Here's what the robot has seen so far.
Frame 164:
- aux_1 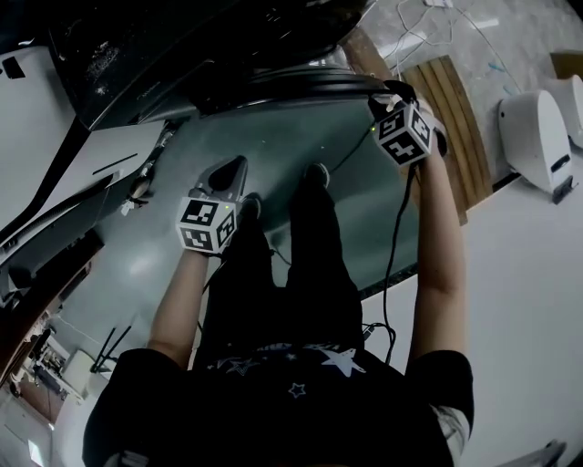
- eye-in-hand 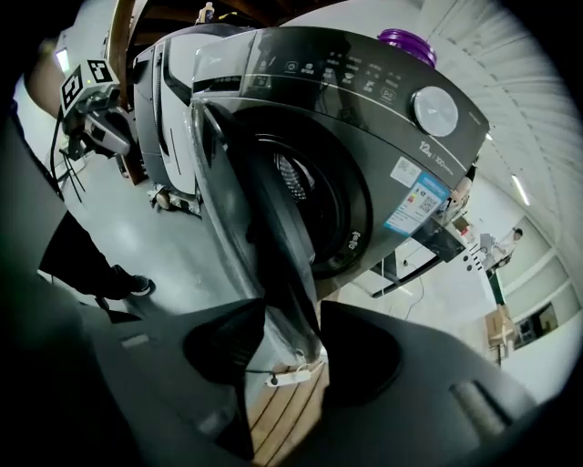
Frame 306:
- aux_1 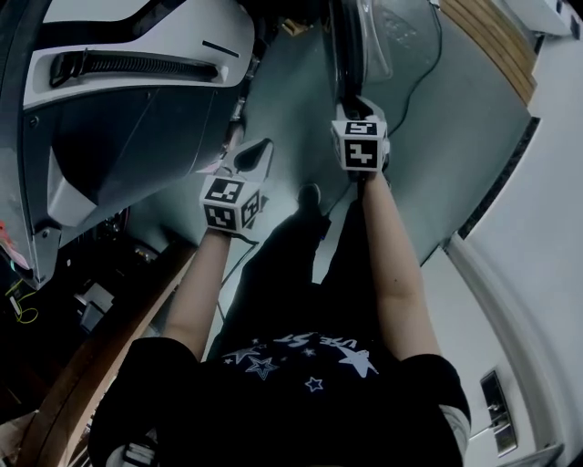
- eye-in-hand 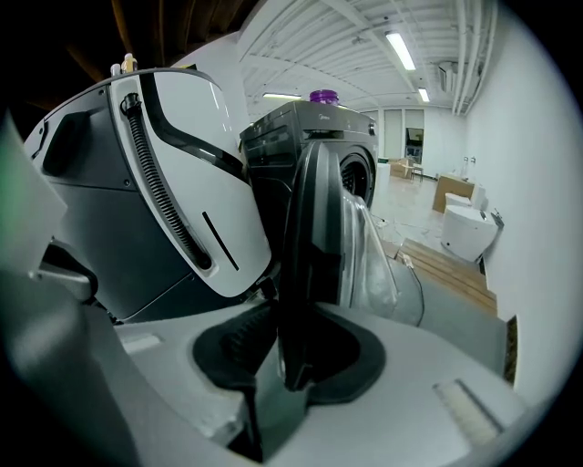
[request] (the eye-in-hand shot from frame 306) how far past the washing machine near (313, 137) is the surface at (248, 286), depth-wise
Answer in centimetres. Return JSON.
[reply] {"answer_cm": 14.7}
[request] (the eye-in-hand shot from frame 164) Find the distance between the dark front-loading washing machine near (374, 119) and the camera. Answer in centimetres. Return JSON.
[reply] {"answer_cm": 13.0}
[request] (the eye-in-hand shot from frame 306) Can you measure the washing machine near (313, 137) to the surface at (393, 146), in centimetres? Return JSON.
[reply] {"answer_cm": 594.1}
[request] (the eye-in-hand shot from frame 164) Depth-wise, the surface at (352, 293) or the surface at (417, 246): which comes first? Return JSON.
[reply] {"answer": "surface at (352, 293)"}
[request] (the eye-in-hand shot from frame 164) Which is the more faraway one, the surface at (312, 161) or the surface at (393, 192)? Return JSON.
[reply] {"answer": "surface at (312, 161)"}
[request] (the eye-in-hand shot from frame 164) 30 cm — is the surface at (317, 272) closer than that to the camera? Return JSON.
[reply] {"answer": false}
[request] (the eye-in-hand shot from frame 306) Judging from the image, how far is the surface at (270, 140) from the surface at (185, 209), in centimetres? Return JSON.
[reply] {"answer_cm": 38.7}
